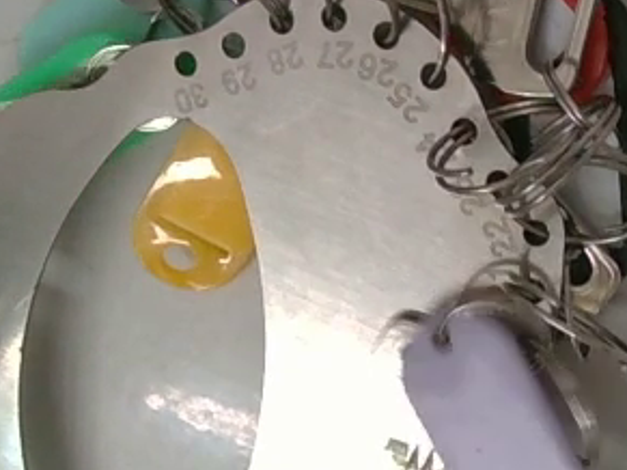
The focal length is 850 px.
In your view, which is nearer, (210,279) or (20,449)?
(210,279)

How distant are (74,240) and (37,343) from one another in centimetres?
2.8

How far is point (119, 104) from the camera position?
6.22 inches

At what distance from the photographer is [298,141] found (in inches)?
5.63

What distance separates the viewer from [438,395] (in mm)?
136

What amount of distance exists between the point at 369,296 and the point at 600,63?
53 millimetres

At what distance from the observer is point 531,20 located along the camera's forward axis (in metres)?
0.122

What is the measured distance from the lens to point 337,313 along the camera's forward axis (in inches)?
5.78

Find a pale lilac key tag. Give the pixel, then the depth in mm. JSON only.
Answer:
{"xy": [500, 436], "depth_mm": 132}

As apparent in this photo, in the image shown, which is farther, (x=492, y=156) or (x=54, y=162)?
(x=54, y=162)

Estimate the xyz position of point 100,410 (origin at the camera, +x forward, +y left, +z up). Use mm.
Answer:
(191, 45, -38)

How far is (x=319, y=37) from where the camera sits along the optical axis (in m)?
0.136

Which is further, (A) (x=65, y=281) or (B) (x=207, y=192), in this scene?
(A) (x=65, y=281)

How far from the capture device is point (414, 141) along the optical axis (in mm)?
133

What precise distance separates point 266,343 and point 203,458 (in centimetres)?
4.0

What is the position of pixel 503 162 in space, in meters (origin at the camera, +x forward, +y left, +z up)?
(0.127, -0.029, 0.011)

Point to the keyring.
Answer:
[328, 253]

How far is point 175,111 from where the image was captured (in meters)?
0.153

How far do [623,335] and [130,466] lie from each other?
0.112 metres
